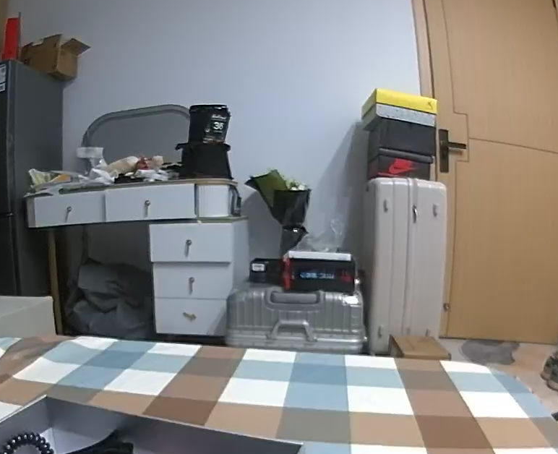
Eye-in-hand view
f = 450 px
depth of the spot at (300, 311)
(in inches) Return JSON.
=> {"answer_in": 57.6}
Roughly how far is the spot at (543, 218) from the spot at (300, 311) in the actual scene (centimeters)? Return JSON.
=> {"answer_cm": 148.6}
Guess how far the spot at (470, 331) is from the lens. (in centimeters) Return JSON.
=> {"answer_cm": 211.6}
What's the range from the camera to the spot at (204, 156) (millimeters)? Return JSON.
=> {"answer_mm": 1792}
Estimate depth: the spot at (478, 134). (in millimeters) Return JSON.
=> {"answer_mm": 2068}
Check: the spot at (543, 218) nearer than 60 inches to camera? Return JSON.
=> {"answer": false}
